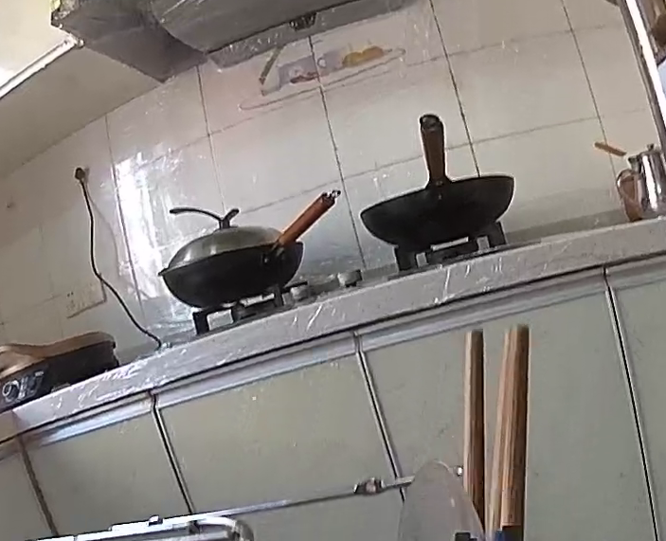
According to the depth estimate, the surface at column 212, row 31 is one hundred forty-five centimetres from the camera.
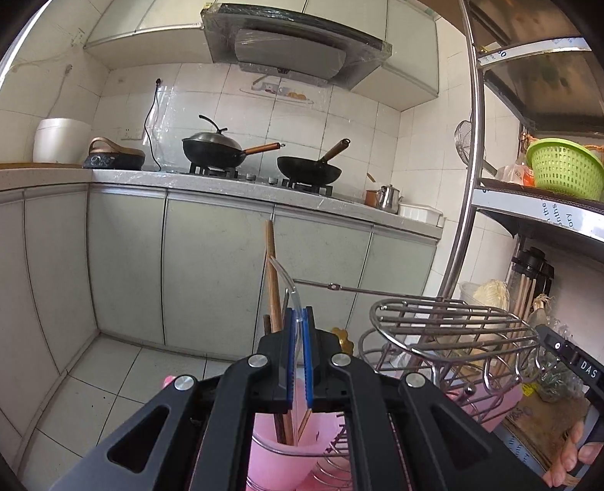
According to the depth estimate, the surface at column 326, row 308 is ninety-seven centimetres from the camera.
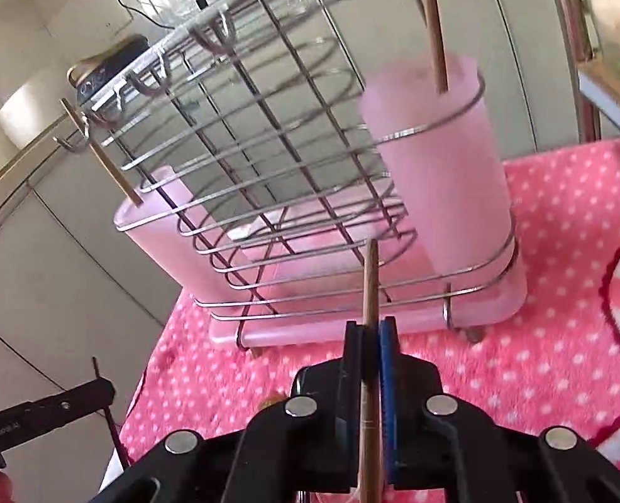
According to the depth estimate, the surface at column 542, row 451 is six centimetres from the camera.
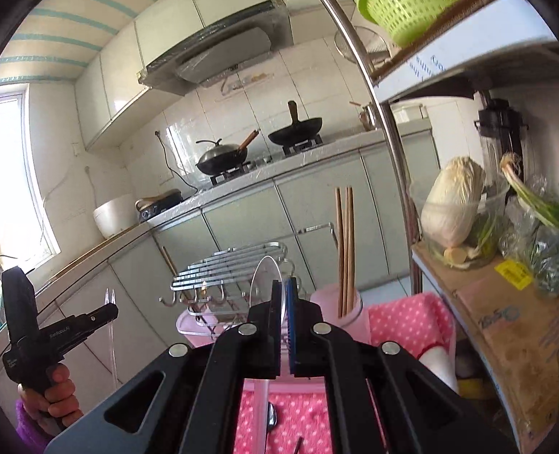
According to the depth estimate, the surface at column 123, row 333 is seventy-four centimetres from the camera.
